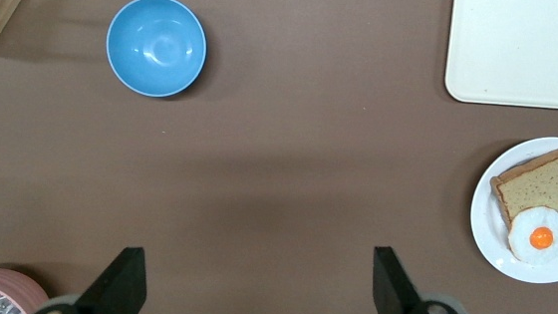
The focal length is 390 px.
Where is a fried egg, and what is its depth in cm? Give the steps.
Position in the image: (537, 238)
Opposite edges: (529, 263), (548, 207)
Size in pixels = √((548 - 529)² + (263 - 207)²) = 59 px
Physical size ≈ 8.9 cm
Depth = focal length · physical size / size in pixels = 390 · 8.9 / 59 = 58.8 cm
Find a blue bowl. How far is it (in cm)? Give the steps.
Position in the image: (156, 42)
Opposite edges: (107, 46), (205, 46)
Size in pixels = 205 - 107 = 98 px
Physical size ≈ 13.4 cm
Depth = focal length · physical size / size in pixels = 390 · 13.4 / 98 = 53.3 cm
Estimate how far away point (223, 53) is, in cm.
57.5
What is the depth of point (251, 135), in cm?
58.5
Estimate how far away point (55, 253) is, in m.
0.60
